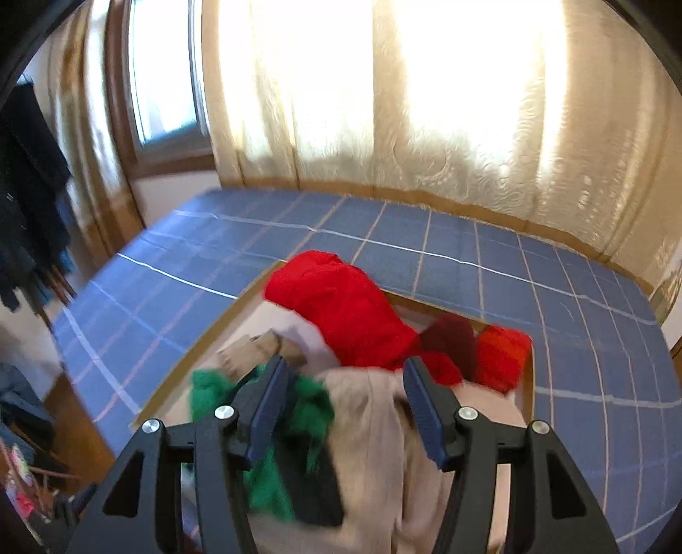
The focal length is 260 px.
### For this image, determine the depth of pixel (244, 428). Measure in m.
0.067 meters or so.

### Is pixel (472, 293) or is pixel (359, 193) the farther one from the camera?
Farther: pixel (359, 193)

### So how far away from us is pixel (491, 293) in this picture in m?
About 0.307 meters from the camera.

